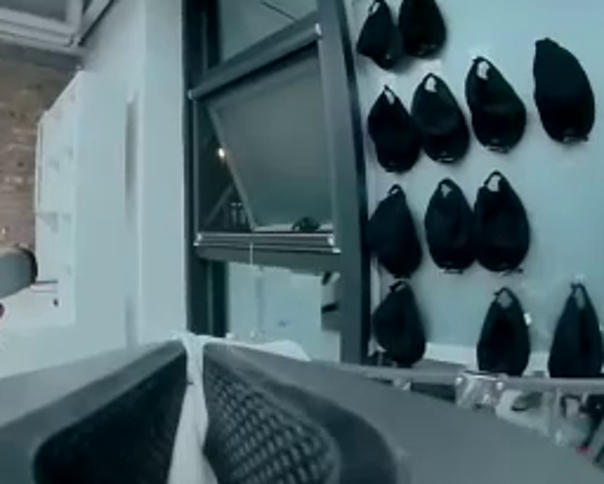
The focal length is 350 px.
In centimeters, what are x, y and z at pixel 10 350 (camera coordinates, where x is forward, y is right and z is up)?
(113.0, -111.2, -49.6)

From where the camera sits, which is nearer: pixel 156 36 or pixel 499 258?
pixel 499 258

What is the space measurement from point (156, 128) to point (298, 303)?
3.550 ft

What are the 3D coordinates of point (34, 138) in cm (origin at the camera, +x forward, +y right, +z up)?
(198.3, -187.0, 68.6)

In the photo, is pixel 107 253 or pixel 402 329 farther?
pixel 107 253

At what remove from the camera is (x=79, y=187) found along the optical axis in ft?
4.344

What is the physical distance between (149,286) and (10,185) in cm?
139.1

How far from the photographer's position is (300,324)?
165.9 cm

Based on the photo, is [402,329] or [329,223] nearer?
[402,329]

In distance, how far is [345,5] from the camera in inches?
45.51

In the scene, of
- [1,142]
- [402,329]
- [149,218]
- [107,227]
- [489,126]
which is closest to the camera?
[489,126]

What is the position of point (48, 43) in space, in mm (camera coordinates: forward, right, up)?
(1866, -1775, 1395)

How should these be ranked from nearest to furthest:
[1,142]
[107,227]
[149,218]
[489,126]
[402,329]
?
[489,126] < [402,329] < [107,227] < [149,218] < [1,142]

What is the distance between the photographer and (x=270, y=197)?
174.8 centimetres

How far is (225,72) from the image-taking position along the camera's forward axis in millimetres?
1517

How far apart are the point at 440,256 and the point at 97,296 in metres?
1.347

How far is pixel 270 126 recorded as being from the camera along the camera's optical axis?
1620 mm

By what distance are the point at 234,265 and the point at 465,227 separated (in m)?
1.250

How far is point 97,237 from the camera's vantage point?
1.410m

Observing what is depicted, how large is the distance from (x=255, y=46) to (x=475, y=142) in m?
0.959

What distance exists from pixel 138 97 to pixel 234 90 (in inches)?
19.62

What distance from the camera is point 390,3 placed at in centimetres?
108.9

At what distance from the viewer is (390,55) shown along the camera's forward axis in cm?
106.1
